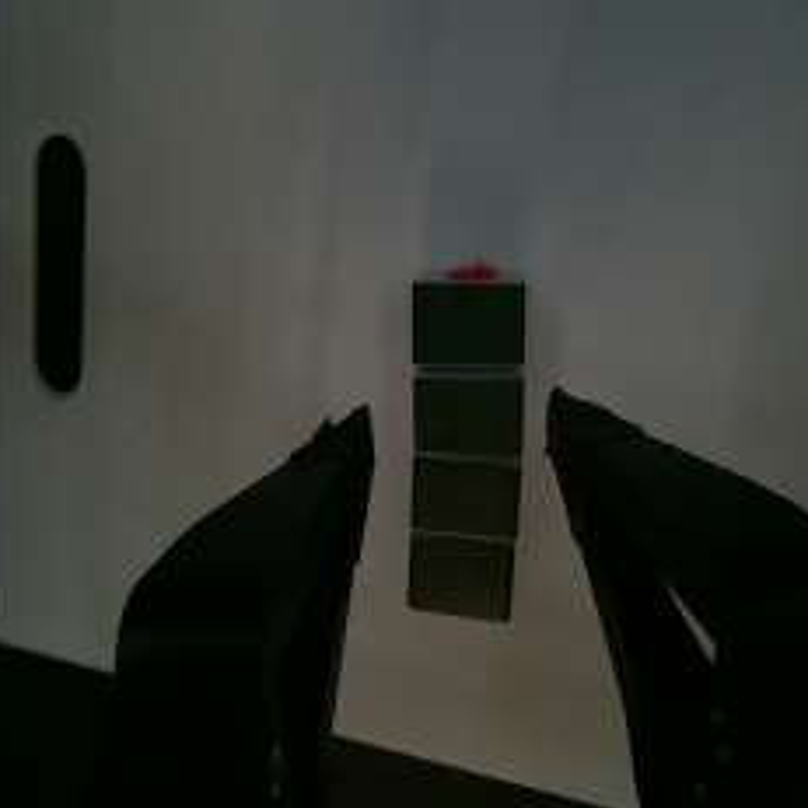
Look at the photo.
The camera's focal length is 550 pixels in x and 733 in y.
Query: What is the length of the sushi roll at its widest or tallest, whichever is longer in cm?
Result: 3cm
